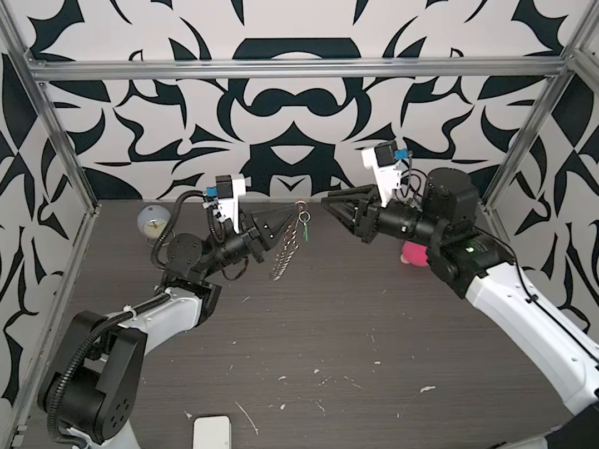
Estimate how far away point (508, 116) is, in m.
1.080
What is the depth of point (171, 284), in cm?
69.6
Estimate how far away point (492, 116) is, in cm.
108.4
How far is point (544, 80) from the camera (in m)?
1.001
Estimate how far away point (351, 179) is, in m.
1.233
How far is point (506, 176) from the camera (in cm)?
119.0
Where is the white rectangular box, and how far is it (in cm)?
(211, 434), 78.2 cm
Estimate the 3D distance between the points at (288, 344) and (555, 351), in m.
0.589
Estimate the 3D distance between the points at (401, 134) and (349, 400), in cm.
69.4
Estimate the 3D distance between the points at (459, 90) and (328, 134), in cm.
33.1
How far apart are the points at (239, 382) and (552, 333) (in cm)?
61.3
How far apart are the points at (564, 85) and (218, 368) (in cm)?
102.0
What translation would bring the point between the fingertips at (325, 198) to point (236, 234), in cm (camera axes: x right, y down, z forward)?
-15.0, 6.1, -0.4
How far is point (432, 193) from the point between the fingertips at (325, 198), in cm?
18.7
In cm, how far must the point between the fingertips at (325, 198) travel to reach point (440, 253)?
21.3
